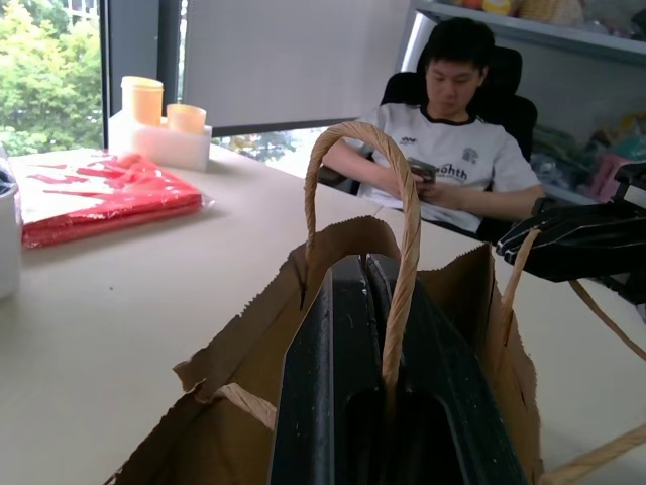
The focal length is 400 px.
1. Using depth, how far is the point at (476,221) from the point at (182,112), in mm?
797 millimetres
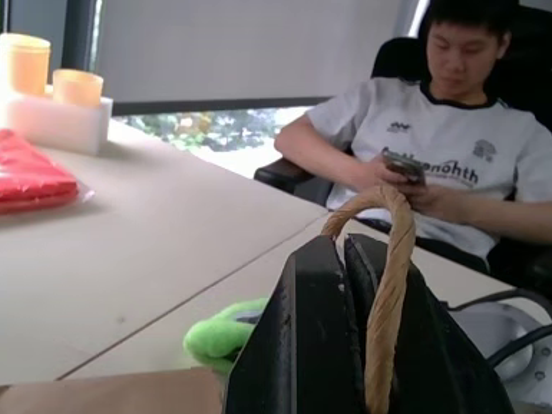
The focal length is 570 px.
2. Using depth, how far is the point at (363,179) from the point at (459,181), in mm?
212 millimetres
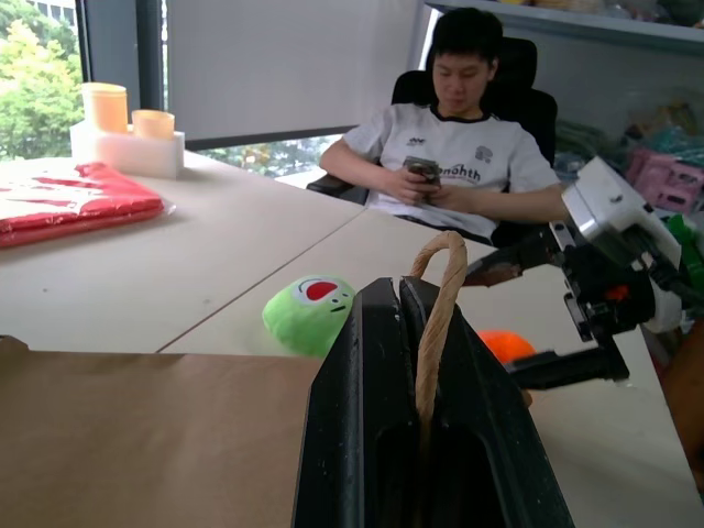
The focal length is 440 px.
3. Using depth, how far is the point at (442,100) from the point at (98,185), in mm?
922 millimetres
